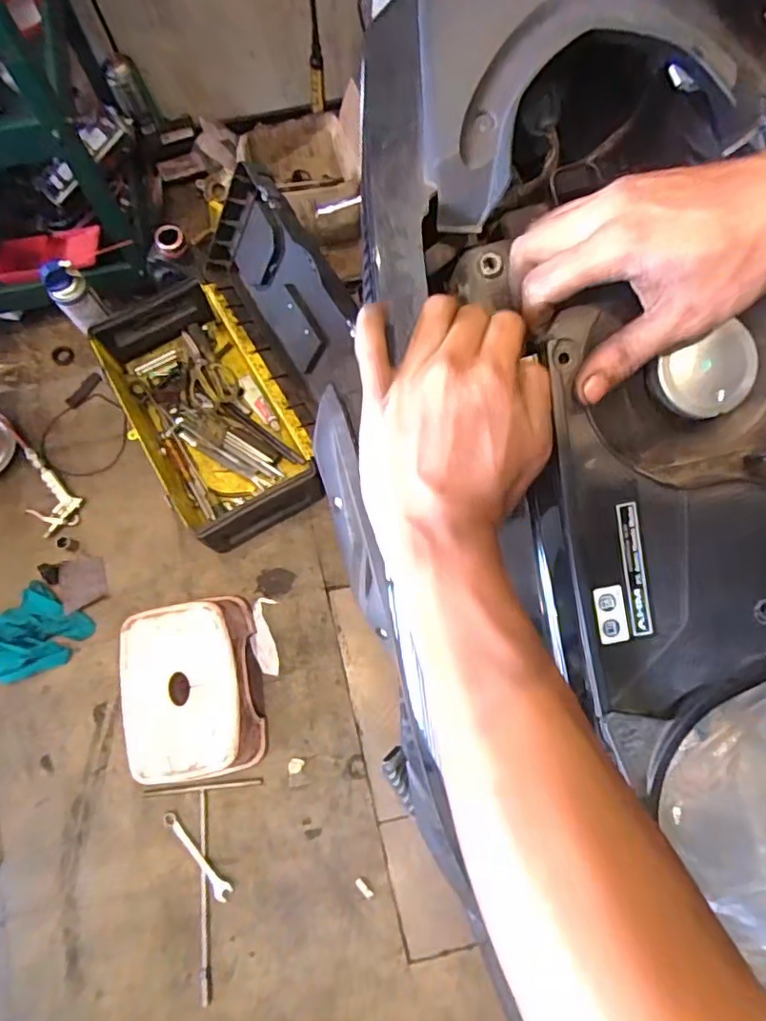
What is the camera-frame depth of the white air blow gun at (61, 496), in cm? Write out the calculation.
Edge pixels: (23, 448), (83, 508)
Real span parallel to the image plane ≈ 16.6 cm
Apparent span = √((83 - 23)² + (508 - 448)²) = 85 px
Focal length ≈ 570 px
Distance from the camera = focal length × real span / apparent span = 570 × 16.6 / 85 = 111.3 cm
